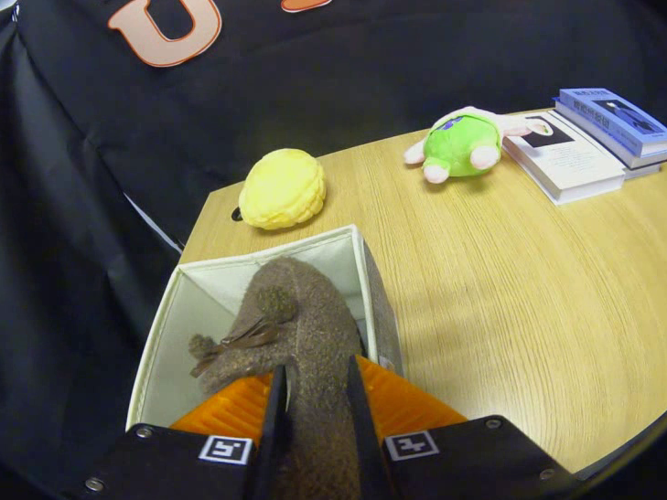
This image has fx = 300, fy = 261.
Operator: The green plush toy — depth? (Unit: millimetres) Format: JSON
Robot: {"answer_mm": 396}
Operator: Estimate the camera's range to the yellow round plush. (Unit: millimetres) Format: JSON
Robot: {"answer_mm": 475}
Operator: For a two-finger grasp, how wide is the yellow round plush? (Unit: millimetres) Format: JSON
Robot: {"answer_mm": 139}
